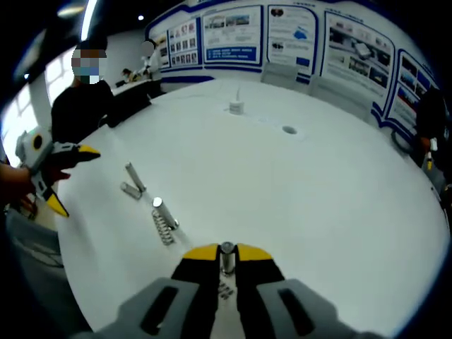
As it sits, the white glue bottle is 4.4 centimetres tall.
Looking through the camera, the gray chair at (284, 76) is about 141.8 centimetres away.
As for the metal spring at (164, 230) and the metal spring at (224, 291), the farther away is the metal spring at (164, 230).
